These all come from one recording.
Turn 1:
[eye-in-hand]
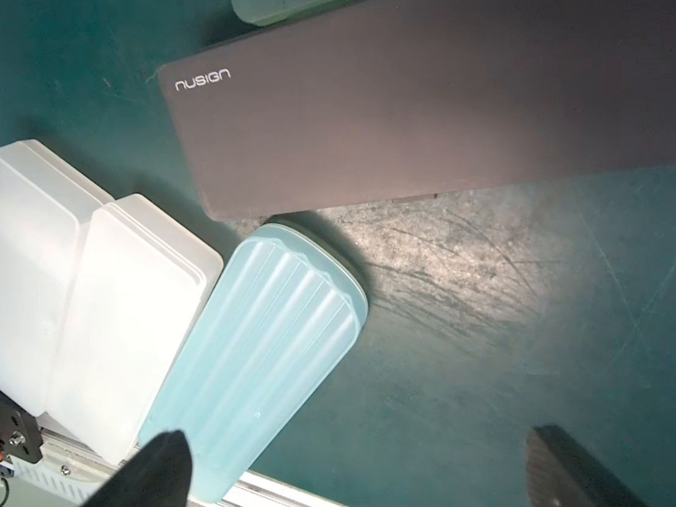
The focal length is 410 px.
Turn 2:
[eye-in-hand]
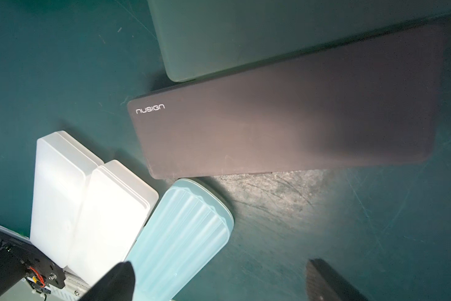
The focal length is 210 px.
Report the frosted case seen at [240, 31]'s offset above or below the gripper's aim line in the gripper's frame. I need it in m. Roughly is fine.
0.10 meters up

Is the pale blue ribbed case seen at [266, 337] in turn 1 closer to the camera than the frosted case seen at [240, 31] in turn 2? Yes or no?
no

